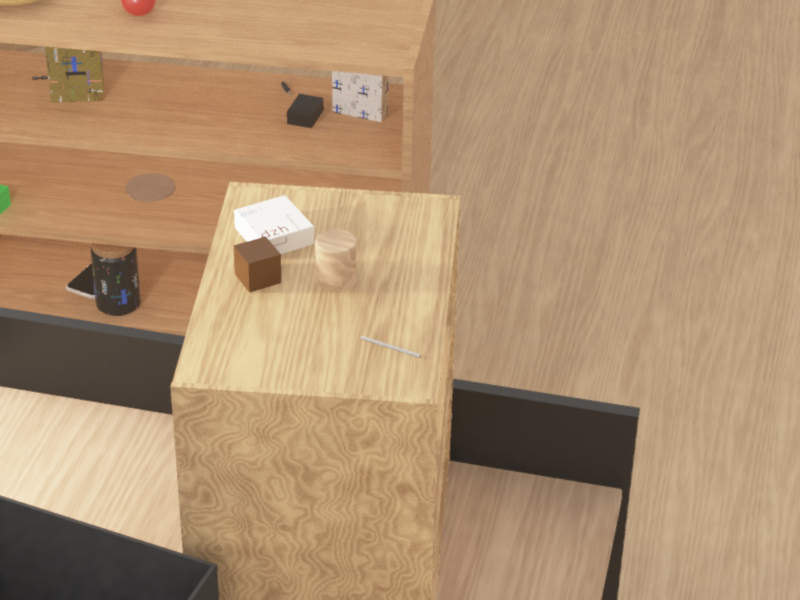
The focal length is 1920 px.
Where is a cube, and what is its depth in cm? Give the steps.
Pixel: (257, 264)
Opposite edges: (250, 240), (264, 287)
Size in pixels = sqrt((264 - 250)^2 + (287 - 240)^2) = 49 px
Real size ≈ 5.7 cm
Distance from the camera = focal length * real size / size in pixels = 1920 * 5.7 / 49 = 223.3 cm
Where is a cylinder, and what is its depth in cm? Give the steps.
Pixel: (336, 260)
Opposite edges: (336, 229), (336, 290)
Size in pixels = 290 - 229 = 61 px
Real size ≈ 7.1 cm
Distance from the camera = focal length * real size / size in pixels = 1920 * 7.1 / 61 = 223.5 cm
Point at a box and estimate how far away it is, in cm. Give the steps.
Pixel: (275, 224)
Opposite edges: (243, 236), (305, 218)
Size in pixels = sqrt((305 - 243)^2 + (236 - 218)^2) = 65 px
Real size ≈ 7.8 cm
Distance from the camera = focal length * real size / size in pixels = 1920 * 7.8 / 65 = 230.4 cm
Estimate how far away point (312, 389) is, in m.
2.096
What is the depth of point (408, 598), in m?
2.259
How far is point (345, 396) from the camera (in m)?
2.087
